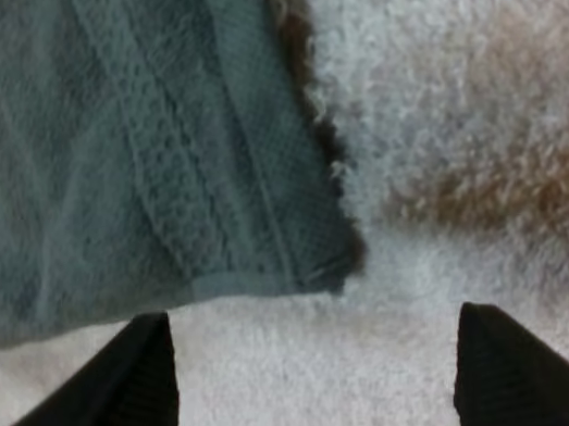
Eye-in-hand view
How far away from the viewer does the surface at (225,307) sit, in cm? Close to 23.1 cm.
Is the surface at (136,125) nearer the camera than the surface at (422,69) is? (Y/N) N.
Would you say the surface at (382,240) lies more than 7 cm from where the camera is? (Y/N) Y.
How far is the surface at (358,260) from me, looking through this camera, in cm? That's 18.6 cm.
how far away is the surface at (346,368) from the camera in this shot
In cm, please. That's 20.0 cm.
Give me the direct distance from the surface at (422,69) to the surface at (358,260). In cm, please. My estimate is 5.6 cm.
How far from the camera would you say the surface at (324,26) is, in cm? 17.3 cm or so.
